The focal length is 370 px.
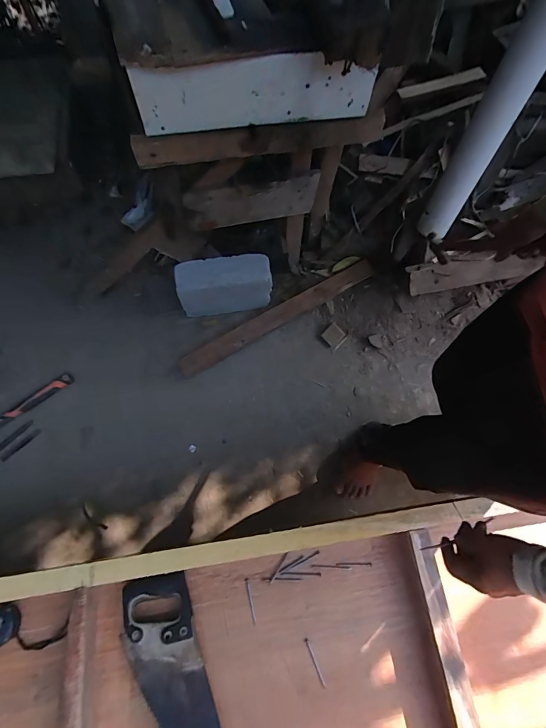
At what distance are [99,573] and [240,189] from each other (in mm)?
842

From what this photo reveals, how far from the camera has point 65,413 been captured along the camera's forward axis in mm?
1138

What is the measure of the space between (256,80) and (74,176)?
0.94 meters

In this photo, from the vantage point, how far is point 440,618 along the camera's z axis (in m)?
0.67

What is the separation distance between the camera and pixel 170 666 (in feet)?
2.19

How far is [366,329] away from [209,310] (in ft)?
1.74

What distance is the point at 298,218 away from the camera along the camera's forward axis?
1087mm

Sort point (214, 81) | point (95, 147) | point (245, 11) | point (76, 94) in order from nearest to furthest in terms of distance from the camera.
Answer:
point (214, 81) < point (245, 11) < point (76, 94) < point (95, 147)

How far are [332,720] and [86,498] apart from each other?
2.619 feet

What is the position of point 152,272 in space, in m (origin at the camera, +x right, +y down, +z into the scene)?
(-0.434, -0.335, 1.322)

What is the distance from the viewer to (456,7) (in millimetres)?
1008

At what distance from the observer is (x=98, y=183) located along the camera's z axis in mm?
1350

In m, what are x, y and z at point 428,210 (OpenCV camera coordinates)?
(0.435, -0.433, 1.024)

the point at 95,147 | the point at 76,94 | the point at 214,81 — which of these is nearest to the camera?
the point at 214,81

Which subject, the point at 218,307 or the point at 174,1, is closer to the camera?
the point at 174,1

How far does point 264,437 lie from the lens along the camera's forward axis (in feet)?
3.85

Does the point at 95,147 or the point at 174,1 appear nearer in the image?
the point at 174,1

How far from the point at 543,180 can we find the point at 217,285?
3.152 ft

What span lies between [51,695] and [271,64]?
3.719 ft

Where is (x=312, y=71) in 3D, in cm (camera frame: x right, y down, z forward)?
(7.0, -51.9, 63.3)

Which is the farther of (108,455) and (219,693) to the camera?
(108,455)

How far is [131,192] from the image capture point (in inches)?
56.27

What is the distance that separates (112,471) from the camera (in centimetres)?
112.1
